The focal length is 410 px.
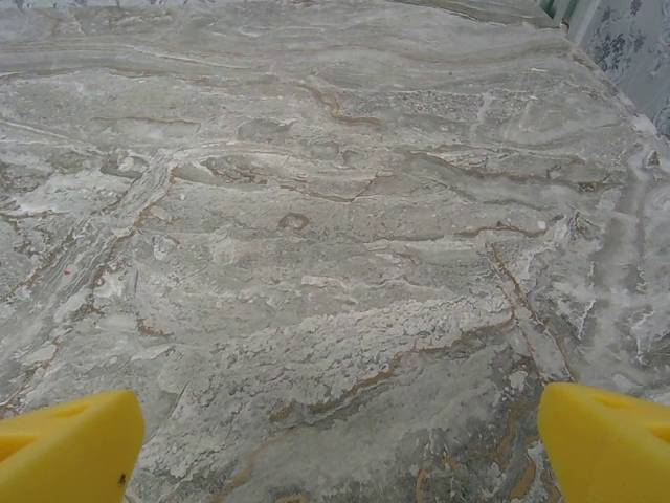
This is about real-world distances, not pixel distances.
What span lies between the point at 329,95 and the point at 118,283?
17.5 centimetres

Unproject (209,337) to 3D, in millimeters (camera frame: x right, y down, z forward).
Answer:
(-51, 35, 164)

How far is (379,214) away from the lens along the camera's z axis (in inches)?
8.13

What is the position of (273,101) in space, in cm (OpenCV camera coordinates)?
(-4.1, -9.8, 26.6)

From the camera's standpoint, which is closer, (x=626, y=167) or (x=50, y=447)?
(x=50, y=447)

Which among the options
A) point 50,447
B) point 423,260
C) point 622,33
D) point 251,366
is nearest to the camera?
point 50,447

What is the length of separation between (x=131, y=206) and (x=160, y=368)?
92 millimetres

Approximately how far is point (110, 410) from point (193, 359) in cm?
7.7

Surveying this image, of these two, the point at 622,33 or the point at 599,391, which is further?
the point at 622,33

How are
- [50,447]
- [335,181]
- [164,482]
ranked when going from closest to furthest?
[50,447], [164,482], [335,181]

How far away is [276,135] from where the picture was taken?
9.60 inches

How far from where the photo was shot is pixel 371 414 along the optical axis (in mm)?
147

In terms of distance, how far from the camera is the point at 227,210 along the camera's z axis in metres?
0.207

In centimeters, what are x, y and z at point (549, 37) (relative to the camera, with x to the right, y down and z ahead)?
(17.3, -17.4, 32.9)

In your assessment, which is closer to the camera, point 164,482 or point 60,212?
point 164,482

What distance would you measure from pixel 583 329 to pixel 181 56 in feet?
1.016

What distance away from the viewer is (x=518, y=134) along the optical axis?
0.818 feet

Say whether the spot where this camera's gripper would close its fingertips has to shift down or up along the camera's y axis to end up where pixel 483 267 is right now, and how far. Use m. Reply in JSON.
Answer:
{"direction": "up", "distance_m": 0.028}

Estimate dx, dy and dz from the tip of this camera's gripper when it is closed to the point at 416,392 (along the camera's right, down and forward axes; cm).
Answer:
(2.9, 1.7, 5.9)

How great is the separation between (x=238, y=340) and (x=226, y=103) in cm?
16.9

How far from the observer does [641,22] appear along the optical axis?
1.120ft

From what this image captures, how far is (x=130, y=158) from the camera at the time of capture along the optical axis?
0.230m

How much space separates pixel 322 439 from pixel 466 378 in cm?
5.9

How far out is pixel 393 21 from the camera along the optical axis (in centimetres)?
34.1

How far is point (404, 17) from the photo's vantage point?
0.346 metres

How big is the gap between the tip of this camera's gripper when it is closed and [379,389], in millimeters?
63

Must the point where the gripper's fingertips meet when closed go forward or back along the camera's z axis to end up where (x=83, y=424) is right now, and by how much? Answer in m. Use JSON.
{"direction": "back", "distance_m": 0.018}
